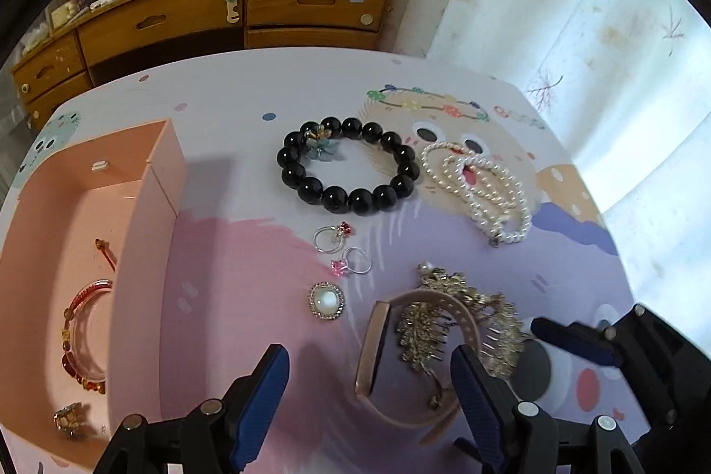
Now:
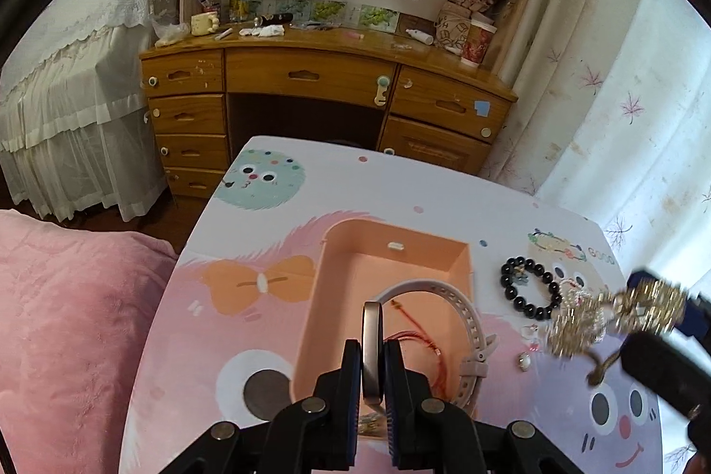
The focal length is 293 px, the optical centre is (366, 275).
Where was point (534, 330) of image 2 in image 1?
[345, 233]
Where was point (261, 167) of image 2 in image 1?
[49, 136]
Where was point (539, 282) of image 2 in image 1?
[376, 151]
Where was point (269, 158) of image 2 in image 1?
[59, 122]
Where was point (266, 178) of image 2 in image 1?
[48, 145]
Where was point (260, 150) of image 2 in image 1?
[56, 117]
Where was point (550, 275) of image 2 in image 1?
[394, 136]
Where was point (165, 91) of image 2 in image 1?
[37, 91]
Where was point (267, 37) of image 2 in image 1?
[113, 0]
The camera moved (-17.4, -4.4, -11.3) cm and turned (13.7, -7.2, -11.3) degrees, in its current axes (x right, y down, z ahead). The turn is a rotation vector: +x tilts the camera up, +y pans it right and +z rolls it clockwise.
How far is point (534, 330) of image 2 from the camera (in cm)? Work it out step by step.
In image 1: (345, 233)
Lens distortion: too large to triangulate
Depth by eye ≈ 28.3 cm
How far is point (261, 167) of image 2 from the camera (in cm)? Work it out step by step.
In image 1: (49, 136)
Lens distortion: too large to triangulate
Depth by eye ≈ 34.7 cm
